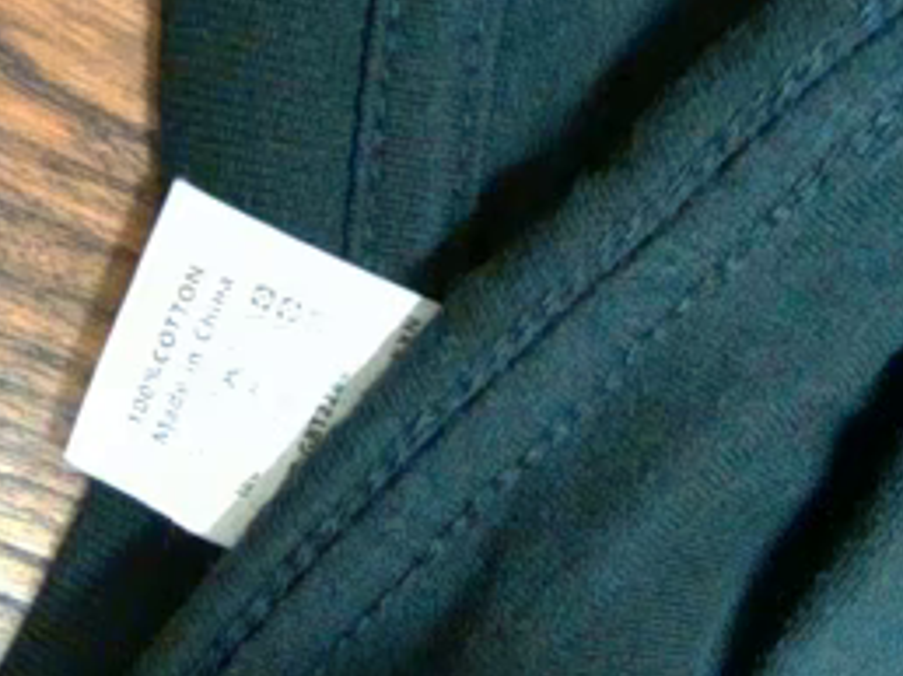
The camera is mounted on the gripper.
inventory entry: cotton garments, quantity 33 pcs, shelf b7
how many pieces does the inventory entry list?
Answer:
it lists 33 pcs.
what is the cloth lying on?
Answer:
it's lying on a brown wood-grain surface.
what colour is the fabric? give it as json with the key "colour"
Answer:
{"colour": "dark teal"}
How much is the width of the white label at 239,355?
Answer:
0.020 m
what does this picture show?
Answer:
a close-up of a dark teal stitched garment with a white printed tag, lying on a wood-grain surface.
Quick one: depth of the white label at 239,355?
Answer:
0.098 m
